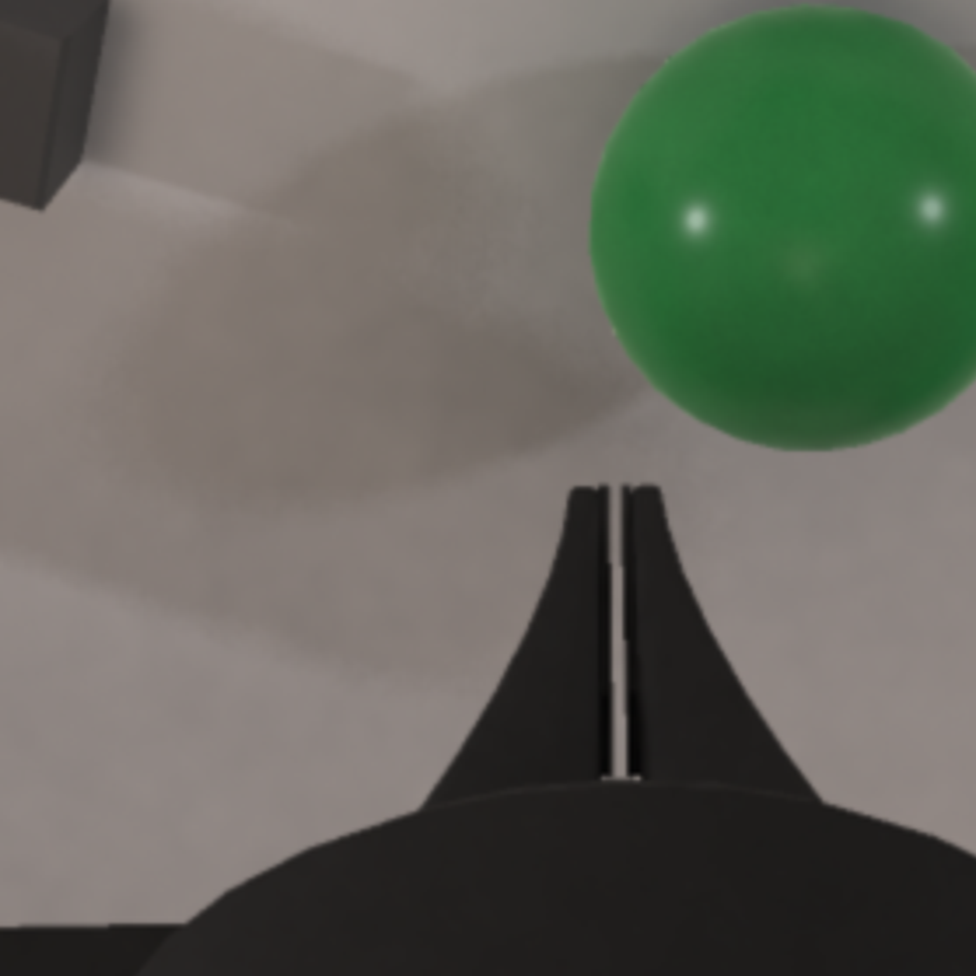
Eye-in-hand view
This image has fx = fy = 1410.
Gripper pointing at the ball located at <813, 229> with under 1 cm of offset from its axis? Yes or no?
no
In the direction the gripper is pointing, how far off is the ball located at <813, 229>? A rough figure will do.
Approximately 6 cm.
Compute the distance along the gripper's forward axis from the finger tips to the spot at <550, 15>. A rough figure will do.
About 12 cm, forward only.
